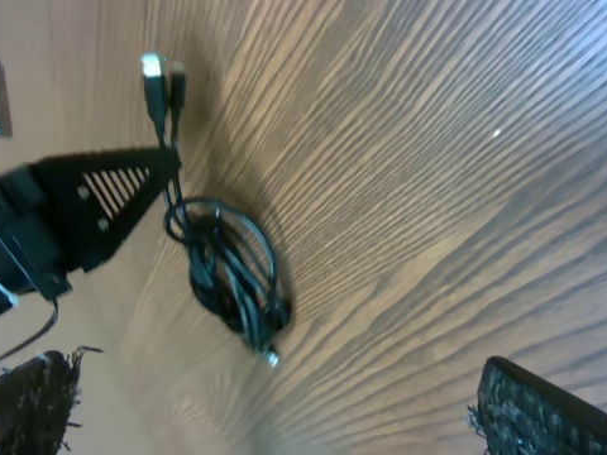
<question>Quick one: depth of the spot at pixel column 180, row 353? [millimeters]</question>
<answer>about 527 mm</answer>
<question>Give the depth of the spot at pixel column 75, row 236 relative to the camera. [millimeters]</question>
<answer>about 222 mm</answer>
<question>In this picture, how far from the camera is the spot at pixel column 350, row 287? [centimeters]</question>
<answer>about 23.5 cm</answer>
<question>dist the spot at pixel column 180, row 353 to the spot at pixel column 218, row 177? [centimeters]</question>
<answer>about 30.9 cm</answer>
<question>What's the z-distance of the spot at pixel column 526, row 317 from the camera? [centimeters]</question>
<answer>about 16.2 cm</answer>
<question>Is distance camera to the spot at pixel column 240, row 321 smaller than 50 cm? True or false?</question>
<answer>true</answer>
